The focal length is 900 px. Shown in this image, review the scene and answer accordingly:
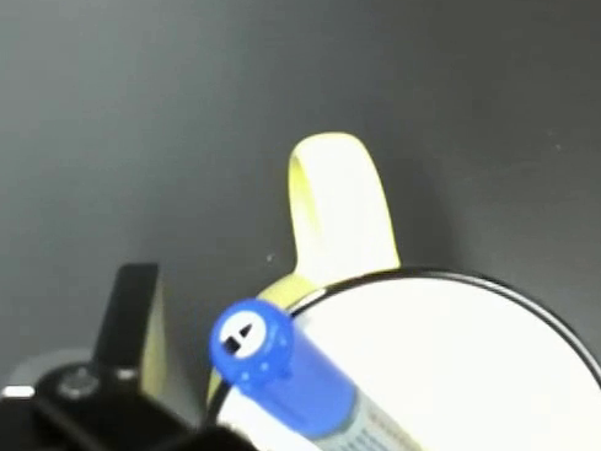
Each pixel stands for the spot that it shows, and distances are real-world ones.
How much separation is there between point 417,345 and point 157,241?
0.346ft

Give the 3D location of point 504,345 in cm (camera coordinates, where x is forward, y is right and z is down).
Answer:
(20.3, 4.5, 2.6)

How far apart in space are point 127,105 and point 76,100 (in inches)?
0.61

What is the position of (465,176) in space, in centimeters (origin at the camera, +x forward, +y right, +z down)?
(28.8, 5.2, -1.6)

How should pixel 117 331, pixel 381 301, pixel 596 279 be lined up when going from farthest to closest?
pixel 596 279 → pixel 381 301 → pixel 117 331

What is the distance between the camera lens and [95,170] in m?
0.27

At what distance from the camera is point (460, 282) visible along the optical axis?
0.20m

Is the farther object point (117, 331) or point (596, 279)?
point (596, 279)

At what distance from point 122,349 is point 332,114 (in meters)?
0.17

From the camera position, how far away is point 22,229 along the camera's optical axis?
0.894ft

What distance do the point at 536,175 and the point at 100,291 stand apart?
0.14m

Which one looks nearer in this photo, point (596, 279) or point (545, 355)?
point (545, 355)

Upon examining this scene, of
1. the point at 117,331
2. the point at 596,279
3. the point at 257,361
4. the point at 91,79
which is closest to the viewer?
the point at 117,331

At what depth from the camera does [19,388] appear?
0.27 metres

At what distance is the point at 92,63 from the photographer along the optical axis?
0.896 feet

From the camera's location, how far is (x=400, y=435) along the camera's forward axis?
0.20m

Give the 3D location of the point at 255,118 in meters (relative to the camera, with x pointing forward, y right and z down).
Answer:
(0.279, -0.014, -0.033)

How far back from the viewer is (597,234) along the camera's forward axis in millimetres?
294

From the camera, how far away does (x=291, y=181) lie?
0.840 feet

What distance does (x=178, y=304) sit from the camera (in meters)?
0.28

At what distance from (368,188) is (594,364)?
0.06m

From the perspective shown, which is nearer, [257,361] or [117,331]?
[117,331]
